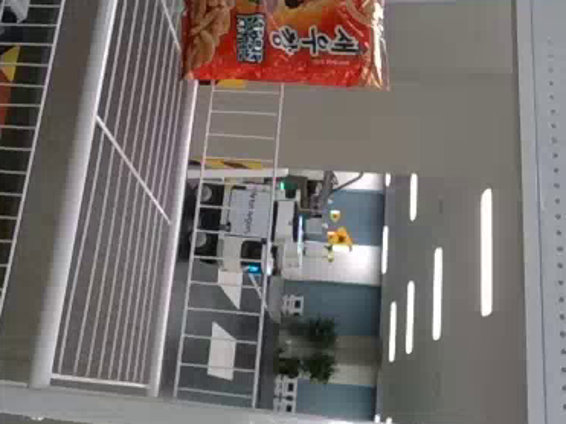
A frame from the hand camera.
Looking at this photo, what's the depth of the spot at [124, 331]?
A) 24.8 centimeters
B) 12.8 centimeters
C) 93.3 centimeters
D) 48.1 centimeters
D
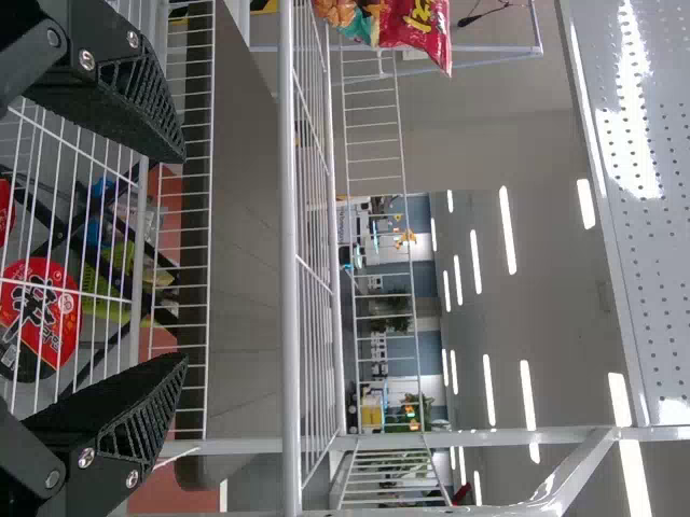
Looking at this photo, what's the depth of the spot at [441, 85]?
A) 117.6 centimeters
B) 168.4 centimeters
B
